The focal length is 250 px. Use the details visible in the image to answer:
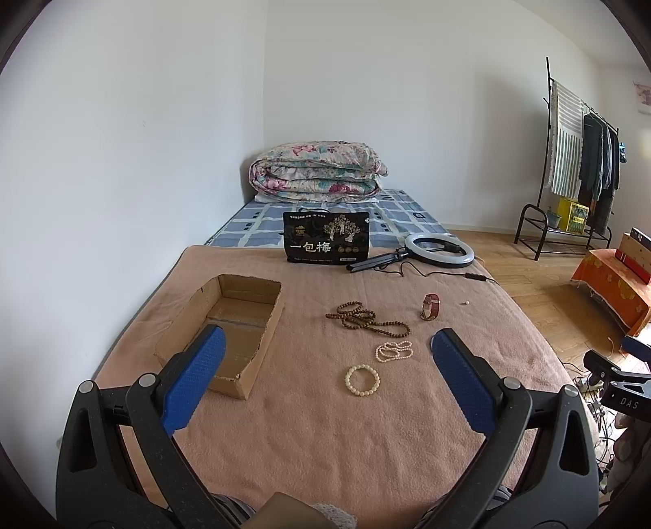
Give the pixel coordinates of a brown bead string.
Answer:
(366, 320)

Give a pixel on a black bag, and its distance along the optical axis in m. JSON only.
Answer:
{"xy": [326, 242], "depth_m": 0.689}

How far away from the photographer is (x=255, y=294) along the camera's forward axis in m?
0.539

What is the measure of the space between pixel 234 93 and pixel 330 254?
98.1cm

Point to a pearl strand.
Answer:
(394,351)

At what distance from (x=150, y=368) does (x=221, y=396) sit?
6.30 inches

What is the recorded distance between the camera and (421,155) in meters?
1.676

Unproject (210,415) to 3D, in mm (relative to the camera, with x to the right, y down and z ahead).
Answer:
(-177, 242, 296)

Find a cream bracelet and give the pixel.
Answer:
[362, 379]

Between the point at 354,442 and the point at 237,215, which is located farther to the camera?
the point at 237,215

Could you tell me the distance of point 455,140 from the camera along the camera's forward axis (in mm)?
1604

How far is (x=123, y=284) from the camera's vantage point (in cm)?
44.4

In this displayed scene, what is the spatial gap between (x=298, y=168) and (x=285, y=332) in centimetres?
100.6

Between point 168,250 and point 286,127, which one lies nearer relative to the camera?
point 168,250

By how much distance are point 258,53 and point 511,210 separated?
7.927 ft

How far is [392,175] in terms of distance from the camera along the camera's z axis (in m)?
1.757

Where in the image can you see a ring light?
[440, 249]

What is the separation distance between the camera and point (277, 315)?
0.475 m

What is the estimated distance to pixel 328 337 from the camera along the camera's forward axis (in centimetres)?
46.3

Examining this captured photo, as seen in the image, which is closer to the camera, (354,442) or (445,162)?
(354,442)

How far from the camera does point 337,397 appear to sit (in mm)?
344

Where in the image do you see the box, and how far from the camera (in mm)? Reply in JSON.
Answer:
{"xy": [228, 326], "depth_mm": 468}

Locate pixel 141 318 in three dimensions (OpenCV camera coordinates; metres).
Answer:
(-0.431, 0.144, 0.458)
